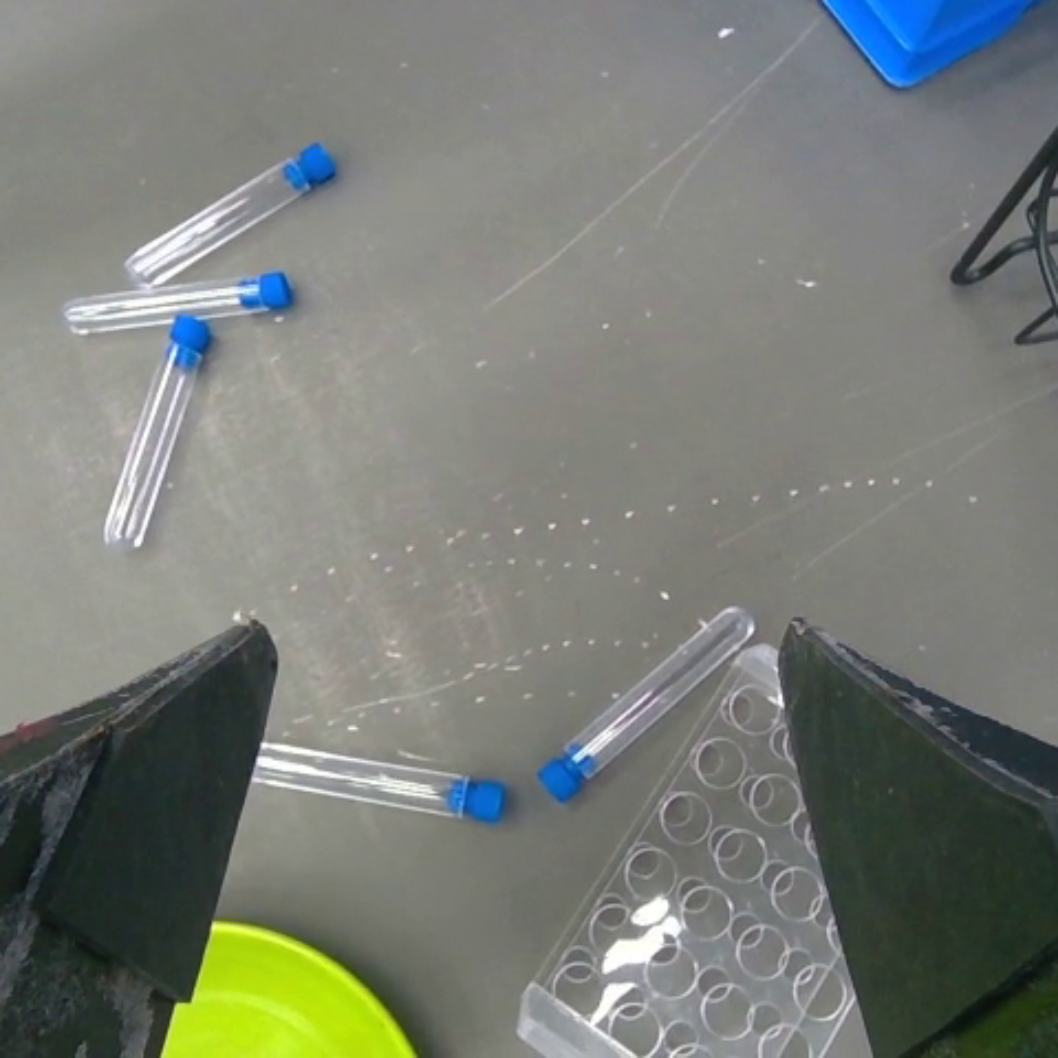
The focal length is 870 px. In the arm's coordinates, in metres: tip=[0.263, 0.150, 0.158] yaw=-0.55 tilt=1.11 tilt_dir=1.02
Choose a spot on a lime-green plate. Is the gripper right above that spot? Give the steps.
Lime-green plate: at (270, 997)
Spot straight below the gripper: (530, 698)
Offset right in the picture ≈ -0.080 m
Offset up in the picture ≈ -0.093 m
Picture right, in the arm's axes = (cos(yaw), sin(yaw)) = (cos(-0.55), sin(-0.55)) = (0.853, -0.523)
Picture up, in the arm's axes = (-sin(yaw), cos(yaw)) = (0.523, 0.853)
Move = offset right · picture right + offset up · picture up = -0.080 · (0.853, -0.523) + (-0.093) · (0.523, 0.853) = (-0.117, -0.037) m
New position = tip + move = (0.263, 0.150) + (-0.117, -0.037) = (0.146, 0.113) m
Length of the move = √((-0.117)² + (-0.037)²) = 0.123 m
Lined up (within 0.02 m)? 0.123 ≥ 0.02, so no
